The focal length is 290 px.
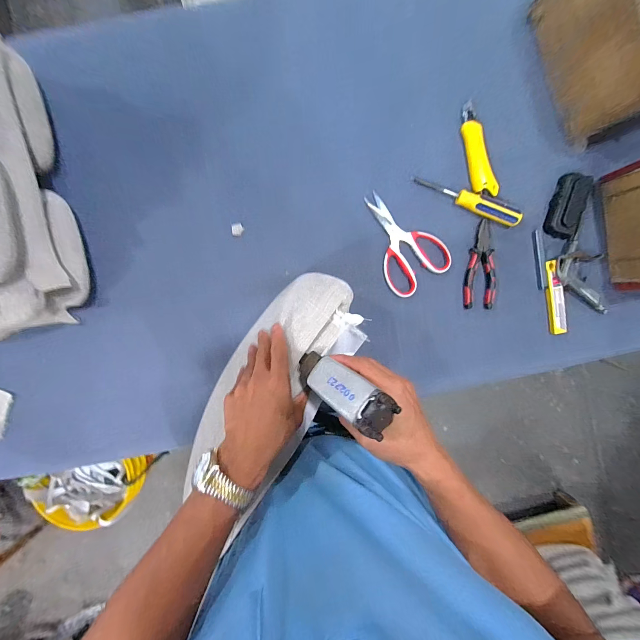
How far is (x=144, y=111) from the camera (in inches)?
18.81

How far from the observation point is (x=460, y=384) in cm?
57.8

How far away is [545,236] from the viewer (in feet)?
1.724

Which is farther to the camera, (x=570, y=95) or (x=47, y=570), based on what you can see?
(x=47, y=570)

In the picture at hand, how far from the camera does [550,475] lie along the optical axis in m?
1.366

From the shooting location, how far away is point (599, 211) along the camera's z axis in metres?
0.524

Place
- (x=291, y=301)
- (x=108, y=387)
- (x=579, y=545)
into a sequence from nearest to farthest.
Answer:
(x=291, y=301), (x=108, y=387), (x=579, y=545)

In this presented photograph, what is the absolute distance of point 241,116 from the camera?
0.493 m

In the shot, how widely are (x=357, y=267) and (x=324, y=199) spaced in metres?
0.133

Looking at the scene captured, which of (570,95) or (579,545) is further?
(579,545)

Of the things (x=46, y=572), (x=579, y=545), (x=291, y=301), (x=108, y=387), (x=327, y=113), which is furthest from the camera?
(x=46, y=572)

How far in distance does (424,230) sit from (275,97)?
34.1 centimetres

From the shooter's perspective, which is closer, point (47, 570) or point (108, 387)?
point (108, 387)

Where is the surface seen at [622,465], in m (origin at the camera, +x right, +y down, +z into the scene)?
(1.446, 0.695, 1.394)

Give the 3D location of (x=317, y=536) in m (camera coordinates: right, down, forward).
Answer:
(-0.003, 0.193, 0.260)

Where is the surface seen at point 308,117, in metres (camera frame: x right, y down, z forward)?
(-0.020, -0.340, 0.490)

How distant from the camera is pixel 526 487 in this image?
1.385 metres

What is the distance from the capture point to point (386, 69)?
488mm

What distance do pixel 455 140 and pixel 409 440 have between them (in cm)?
50.9

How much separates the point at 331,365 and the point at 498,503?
1623mm

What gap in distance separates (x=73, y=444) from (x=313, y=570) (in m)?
0.592

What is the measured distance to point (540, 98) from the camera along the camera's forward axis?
0.506 m

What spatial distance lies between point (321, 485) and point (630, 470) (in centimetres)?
190.6
